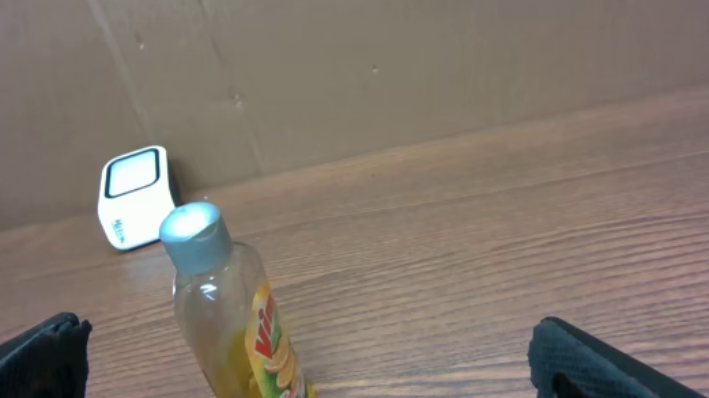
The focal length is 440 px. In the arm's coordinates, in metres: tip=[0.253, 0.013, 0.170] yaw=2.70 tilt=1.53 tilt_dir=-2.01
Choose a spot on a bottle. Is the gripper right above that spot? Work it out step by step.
Bottle: at (225, 309)
Going straight down, the gripper lands: below the image
Error right in the image ≈ -0.067 m
Error up in the image ≈ 0.097 m
Image right, in the arm's axes = (cos(yaw), sin(yaw)) = (cos(2.70), sin(2.70)) = (-0.904, 0.427)
Image up, in the arm's axes = (-sin(yaw), cos(yaw)) = (-0.427, -0.904)
Move = error right × image right + error up × image up = -0.067 × (-0.904, 0.427) + 0.097 × (-0.427, -0.904) = (0.019, -0.116) m
New position = tip + move = (0.253, 0.013) + (0.019, -0.116) = (0.272, -0.103) m
Length of the move = √(0.019² + (-0.116)²) = 0.118 m
Lined up (within 0.02 m)? 0.118 ≥ 0.02, so no
